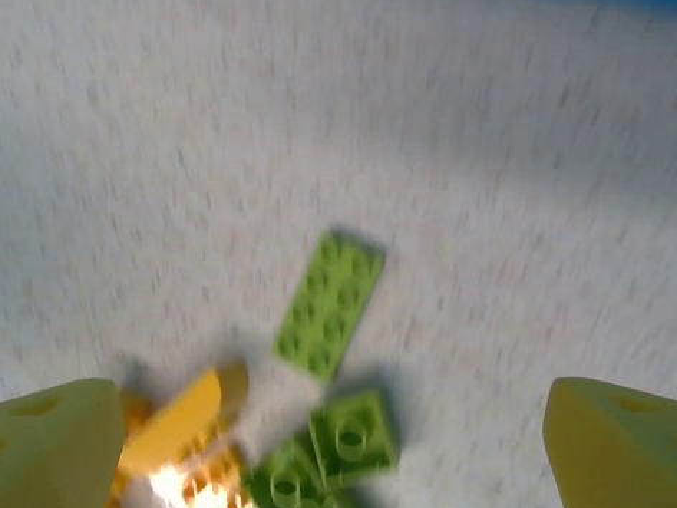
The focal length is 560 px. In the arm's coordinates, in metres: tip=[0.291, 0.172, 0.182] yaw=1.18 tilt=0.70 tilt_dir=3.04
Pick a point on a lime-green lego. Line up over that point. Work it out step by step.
Lime-green lego: pixel (290, 500)
Where the gripper would land: (420, 349)
Error right in the picture ≈ -0.055 m
Error up in the picture ≈ -0.061 m
Picture right, in the arm's axes = (cos(yaw), sin(yaw)) = (cos(1.18), sin(1.18)) = (0.381, 0.925)
Picture up, in the arm's axes = (-sin(yaw), cos(yaw)) = (-0.925, 0.381)
Move = error right × picture right + error up × picture up = -0.055 × (0.381, 0.925) + (-0.061) × (-0.925, 0.381) = (0.035, -0.074) m
Goal = tip + move = (0.291, 0.172) + (0.035, -0.074) = (0.326, 0.098) m
Length of the move = √(0.035² + (-0.074)²) = 0.082 m
Lined up before the move (within 0.02 m)? 0.082 ≥ 0.02, so no
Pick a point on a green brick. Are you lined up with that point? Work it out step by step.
Green brick: pixel (354, 442)
Where the gripper would land: (420, 349)
Error right in the picture ≈ -0.028 m
Error up in the picture ≈ -0.037 m
Picture right, in the arm's axes = (cos(yaw), sin(yaw)) = (cos(1.18), sin(1.18)) = (0.381, 0.925)
Picture up, in the arm's axes = (-sin(yaw), cos(yaw)) = (-0.925, 0.381)
Move = error right × picture right + error up × picture up = -0.028 × (0.381, 0.925) + (-0.037) × (-0.925, 0.381) = (0.024, -0.040) m
Goal = tip + move = (0.291, 0.172) + (0.024, -0.040) = (0.315, 0.132) m
Length of the move = √(0.024² + (-0.040)²) = 0.047 m
Lined up (within 0.02 m)? 0.047 ≥ 0.02, so no
